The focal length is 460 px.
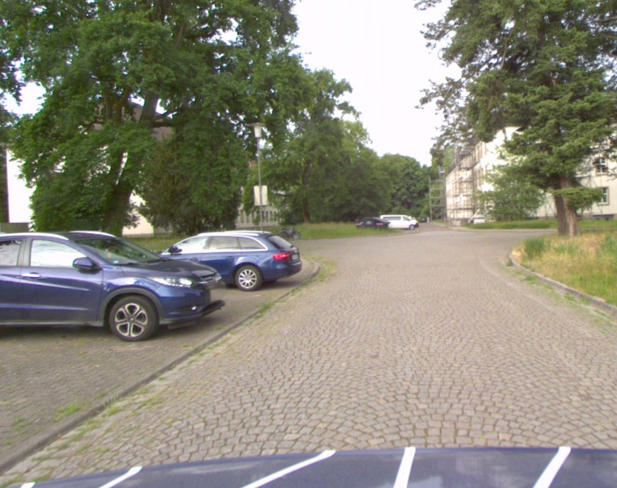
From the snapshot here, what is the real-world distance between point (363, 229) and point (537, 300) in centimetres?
3614

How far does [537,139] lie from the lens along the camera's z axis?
53.7 feet

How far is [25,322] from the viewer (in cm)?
747

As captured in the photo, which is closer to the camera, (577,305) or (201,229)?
(577,305)

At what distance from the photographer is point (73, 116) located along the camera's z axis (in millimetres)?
26913

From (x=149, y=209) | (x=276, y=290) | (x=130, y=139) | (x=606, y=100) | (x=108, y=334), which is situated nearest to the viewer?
(x=108, y=334)

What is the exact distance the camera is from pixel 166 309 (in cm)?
713

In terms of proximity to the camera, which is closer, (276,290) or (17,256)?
(17,256)

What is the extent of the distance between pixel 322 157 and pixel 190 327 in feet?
191

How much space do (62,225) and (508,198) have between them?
38958mm

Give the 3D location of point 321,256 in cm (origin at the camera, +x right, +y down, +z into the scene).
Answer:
(91, 58, 2242)

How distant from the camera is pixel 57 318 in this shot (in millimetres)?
7386

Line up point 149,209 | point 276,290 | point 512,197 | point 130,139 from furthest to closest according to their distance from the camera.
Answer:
1. point 149,209
2. point 512,197
3. point 130,139
4. point 276,290

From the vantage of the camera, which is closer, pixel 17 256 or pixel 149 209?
pixel 17 256

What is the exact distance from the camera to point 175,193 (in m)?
47.3

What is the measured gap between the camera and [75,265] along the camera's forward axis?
7584mm

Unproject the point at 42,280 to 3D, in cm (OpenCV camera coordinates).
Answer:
(-354, 48, 748)

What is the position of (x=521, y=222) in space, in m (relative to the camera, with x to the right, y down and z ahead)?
(20.53, -1.95, 40.34)

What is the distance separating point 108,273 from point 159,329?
1.12 m

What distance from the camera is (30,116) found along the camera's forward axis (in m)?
31.3

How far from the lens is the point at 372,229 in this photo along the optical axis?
4498 cm

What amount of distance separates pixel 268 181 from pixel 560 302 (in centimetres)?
5488

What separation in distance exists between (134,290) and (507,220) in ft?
162
